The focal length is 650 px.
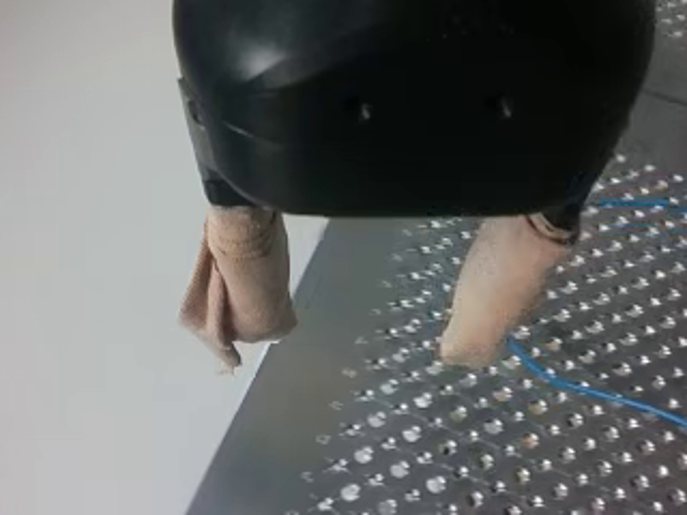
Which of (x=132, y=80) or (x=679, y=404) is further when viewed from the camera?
(x=132, y=80)

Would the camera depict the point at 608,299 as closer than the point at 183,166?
Yes

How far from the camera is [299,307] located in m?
0.380

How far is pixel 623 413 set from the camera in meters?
0.362

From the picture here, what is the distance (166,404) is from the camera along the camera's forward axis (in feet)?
1.139

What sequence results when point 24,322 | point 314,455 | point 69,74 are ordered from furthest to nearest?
1. point 69,74
2. point 24,322
3. point 314,455

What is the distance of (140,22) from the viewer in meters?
0.493

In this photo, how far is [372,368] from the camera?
0.366 metres

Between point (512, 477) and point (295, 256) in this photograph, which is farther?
point (295, 256)

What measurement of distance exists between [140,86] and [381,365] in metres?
0.257

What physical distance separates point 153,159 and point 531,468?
295mm

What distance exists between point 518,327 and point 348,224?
0.395 ft

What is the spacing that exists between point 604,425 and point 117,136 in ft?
1.140

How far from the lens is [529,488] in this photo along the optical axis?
338 millimetres

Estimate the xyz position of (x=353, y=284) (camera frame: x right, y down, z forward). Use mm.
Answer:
(6, 16, 390)

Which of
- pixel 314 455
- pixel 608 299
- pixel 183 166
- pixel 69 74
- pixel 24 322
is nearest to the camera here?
pixel 314 455

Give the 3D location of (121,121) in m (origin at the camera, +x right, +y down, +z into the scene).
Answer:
(-0.148, -0.091, 0.439)

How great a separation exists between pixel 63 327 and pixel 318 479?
166 mm

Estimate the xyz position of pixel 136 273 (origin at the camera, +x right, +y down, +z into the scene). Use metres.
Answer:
(-0.122, 0.010, 0.384)

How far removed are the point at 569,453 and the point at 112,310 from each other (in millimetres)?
266

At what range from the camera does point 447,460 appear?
13.47 inches

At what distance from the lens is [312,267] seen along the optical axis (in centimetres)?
39.4

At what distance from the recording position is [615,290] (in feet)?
1.319
